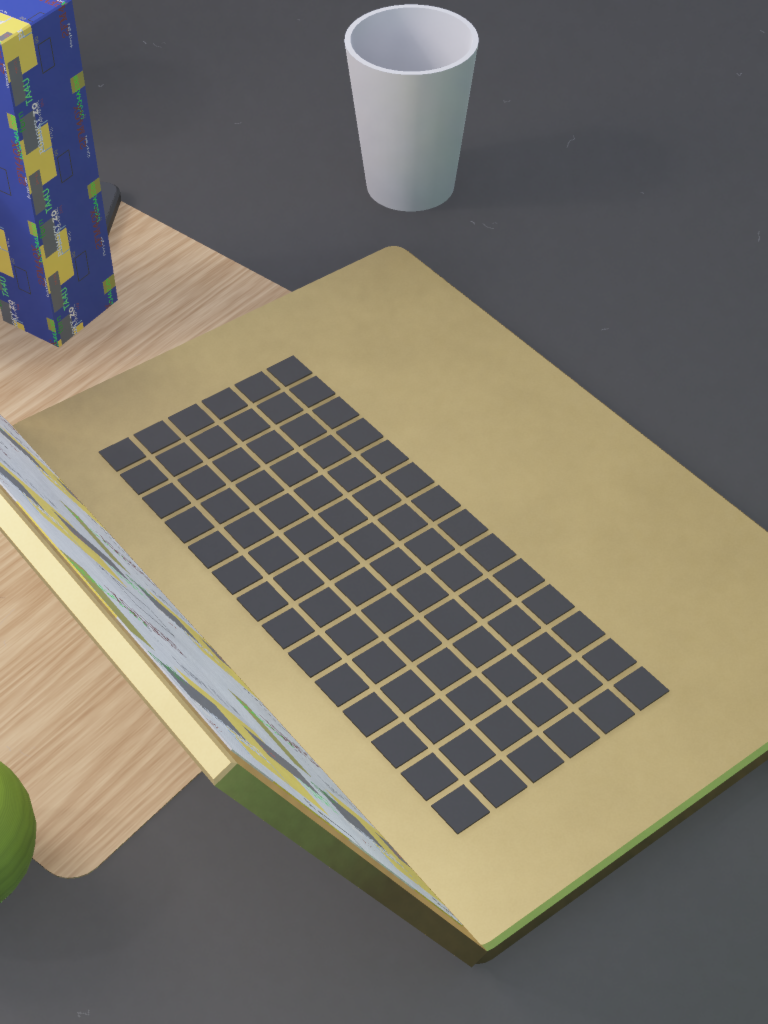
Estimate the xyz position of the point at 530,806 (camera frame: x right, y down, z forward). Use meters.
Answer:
(0.056, 0.113, 0.642)

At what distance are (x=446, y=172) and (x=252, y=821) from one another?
41.4cm

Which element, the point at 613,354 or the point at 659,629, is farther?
the point at 613,354

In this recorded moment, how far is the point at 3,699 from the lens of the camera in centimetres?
69.4

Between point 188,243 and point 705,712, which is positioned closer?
point 705,712

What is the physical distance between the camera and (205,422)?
0.79 meters

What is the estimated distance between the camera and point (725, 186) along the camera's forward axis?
0.94 m

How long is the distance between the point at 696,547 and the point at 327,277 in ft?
0.83

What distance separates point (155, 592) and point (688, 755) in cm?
22.1

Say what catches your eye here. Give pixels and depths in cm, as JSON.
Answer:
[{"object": "laptop", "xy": [407, 594], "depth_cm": 71.6}]

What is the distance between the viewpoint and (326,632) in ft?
2.30

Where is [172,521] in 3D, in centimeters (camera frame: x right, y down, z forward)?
(-9.4, 0.4, 74.6)

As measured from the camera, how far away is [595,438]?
2.571 feet

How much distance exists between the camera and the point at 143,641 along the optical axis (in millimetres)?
469

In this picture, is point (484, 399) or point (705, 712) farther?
point (484, 399)

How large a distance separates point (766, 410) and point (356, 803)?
1.007 feet

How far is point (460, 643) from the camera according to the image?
0.70m

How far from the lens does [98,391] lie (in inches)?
31.82
